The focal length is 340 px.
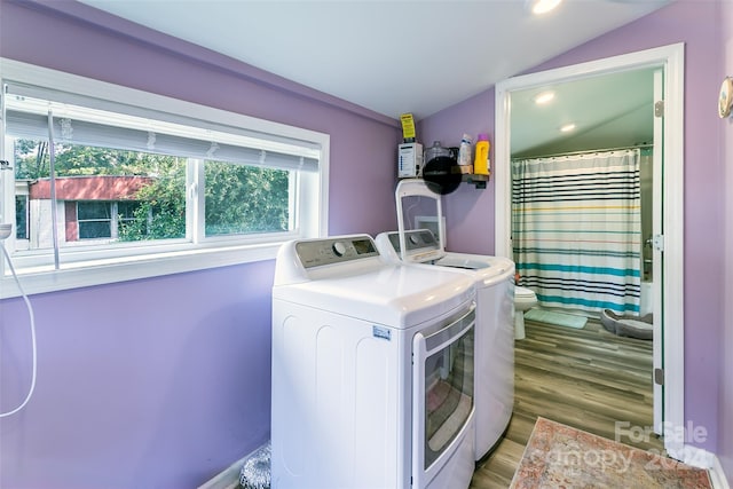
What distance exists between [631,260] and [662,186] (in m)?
2.20

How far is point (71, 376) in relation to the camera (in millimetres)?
1061

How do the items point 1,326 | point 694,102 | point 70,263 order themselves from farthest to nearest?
point 694,102, point 70,263, point 1,326

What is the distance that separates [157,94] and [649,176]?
4.31 metres

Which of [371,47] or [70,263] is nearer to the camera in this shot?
[70,263]

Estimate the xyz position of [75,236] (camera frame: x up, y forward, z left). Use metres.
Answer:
(0.03, 1.19, 1.01)

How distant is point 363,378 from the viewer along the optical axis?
1097mm

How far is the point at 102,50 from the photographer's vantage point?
1103 mm

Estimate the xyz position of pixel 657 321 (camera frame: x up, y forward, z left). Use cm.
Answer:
(-40, 181, -153)

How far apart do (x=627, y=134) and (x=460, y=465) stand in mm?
3996

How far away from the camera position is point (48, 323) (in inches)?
39.9

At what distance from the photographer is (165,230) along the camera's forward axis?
144cm

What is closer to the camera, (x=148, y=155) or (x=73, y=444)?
(x=73, y=444)

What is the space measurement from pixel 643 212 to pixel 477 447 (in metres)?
3.29

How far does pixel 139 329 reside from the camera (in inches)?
47.3

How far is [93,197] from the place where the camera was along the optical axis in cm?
123

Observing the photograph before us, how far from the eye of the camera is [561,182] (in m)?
3.85

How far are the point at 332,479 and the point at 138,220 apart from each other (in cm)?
121

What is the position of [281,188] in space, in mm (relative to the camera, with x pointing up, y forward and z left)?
(310, 1900, 472)

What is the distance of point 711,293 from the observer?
162cm

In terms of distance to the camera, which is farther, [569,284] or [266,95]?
[569,284]

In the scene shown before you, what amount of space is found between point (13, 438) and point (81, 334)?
0.30 m

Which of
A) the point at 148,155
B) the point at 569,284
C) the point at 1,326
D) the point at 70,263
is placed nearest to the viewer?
the point at 1,326
